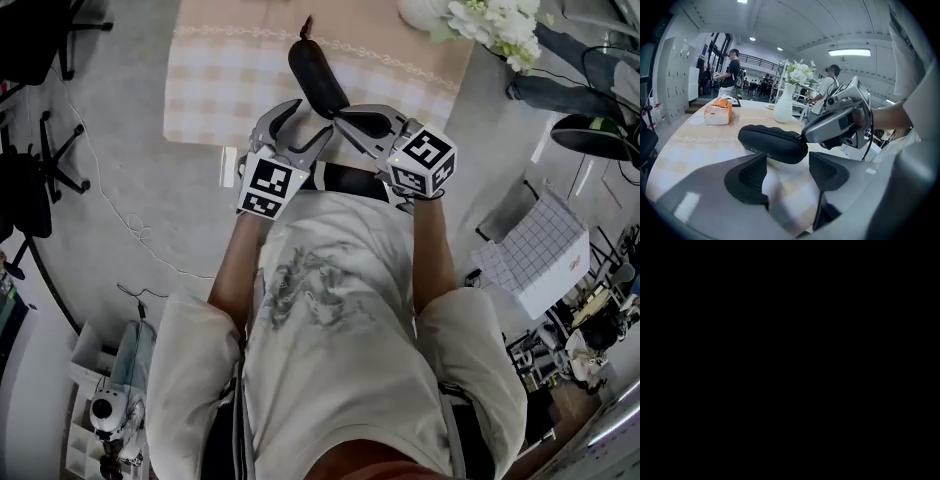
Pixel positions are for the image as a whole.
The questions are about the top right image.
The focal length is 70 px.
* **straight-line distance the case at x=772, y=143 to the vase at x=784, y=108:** 10.1 inches
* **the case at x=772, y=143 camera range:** 4.1 inches
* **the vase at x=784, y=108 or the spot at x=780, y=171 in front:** The spot at x=780, y=171
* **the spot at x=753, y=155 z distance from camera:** 3.0 inches
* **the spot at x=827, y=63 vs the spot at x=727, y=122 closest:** The spot at x=727, y=122
